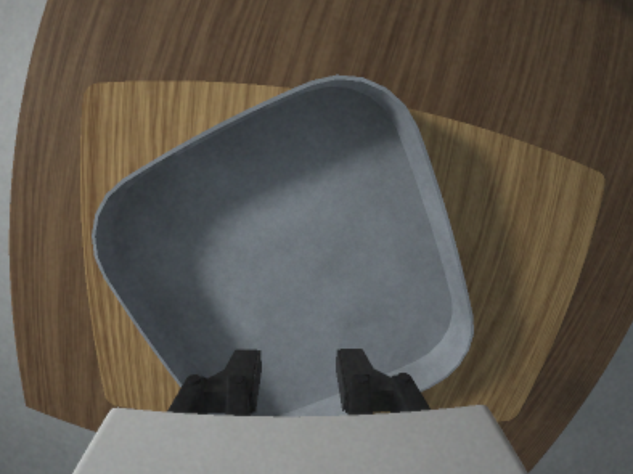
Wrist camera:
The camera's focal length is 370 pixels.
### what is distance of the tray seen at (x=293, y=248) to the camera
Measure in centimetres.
approx. 23.9 centimetres

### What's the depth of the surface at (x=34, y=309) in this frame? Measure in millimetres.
approx. 234 millimetres

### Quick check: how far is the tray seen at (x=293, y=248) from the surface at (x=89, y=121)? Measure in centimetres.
approx. 16.2 centimetres

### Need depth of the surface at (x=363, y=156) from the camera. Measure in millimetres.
approx. 227 millimetres

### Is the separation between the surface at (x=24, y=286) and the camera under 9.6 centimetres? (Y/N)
N

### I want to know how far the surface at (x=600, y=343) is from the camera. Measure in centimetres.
approx. 30.8 centimetres

